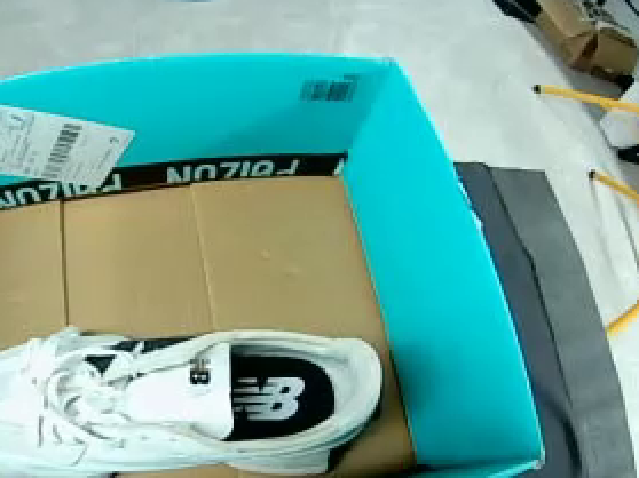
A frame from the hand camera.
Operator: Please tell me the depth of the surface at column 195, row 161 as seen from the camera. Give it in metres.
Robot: 0.387 m
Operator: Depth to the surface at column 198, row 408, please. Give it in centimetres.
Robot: 22.5 cm
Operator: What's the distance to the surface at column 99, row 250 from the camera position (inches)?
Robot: 14.3 in
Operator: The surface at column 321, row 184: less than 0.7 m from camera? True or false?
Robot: true
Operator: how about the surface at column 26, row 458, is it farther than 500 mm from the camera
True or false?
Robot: false
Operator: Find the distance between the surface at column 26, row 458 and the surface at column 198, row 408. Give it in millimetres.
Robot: 115 mm
